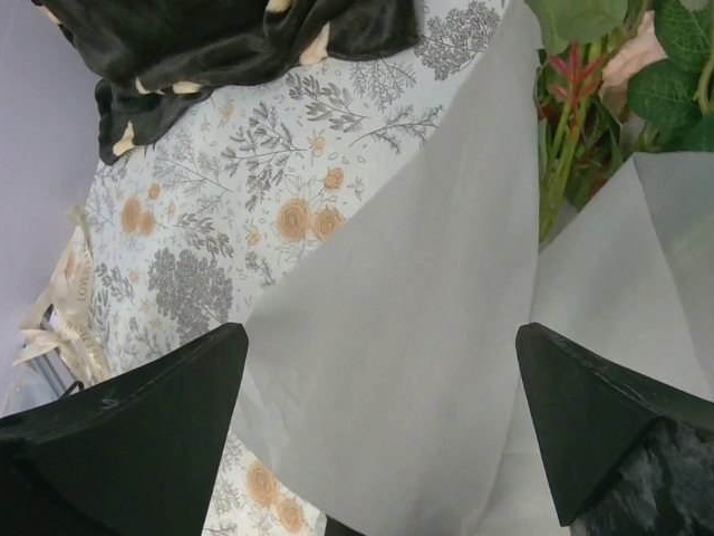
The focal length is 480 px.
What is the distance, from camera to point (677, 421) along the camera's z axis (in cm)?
6.9

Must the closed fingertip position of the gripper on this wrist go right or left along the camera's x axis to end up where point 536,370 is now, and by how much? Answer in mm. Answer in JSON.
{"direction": "right", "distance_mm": 42}

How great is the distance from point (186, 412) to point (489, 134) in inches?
7.07

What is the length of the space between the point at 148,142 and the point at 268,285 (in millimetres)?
270

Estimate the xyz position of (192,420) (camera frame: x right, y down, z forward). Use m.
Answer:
(-0.037, 0.034, 0.110)

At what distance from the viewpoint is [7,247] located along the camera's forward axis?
0.685 m

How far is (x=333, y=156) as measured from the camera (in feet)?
1.350

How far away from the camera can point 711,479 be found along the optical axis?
0.059 meters

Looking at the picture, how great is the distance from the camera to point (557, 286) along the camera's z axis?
0.245 metres

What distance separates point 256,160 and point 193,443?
15.45 inches

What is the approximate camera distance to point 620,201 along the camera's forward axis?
8.73 inches

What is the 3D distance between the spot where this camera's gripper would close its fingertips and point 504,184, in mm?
117

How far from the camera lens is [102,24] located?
0.468 metres

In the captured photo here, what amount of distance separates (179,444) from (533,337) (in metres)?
0.093

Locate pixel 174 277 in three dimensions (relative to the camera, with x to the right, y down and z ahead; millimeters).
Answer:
(-199, 10, 538)

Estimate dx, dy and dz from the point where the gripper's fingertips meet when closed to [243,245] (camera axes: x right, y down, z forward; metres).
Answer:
(-0.116, -0.042, 0.324)

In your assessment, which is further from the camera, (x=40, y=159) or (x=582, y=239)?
(x=40, y=159)

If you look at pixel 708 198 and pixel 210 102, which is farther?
pixel 210 102

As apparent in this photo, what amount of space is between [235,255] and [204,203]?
3.08 inches

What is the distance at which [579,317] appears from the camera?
23.5 cm

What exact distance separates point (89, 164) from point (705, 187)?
735mm

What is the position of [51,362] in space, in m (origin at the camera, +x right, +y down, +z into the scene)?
(-0.433, 0.134, 0.704)

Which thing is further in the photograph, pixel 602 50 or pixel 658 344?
pixel 602 50

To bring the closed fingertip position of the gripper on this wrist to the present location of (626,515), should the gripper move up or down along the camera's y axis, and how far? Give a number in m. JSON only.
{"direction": "down", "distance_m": 0.023}

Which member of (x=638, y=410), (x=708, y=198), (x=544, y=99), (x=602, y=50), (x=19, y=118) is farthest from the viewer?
(x=19, y=118)

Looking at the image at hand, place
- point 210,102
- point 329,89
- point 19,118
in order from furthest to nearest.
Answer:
1. point 19,118
2. point 210,102
3. point 329,89

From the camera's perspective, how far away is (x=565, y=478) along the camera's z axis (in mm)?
109
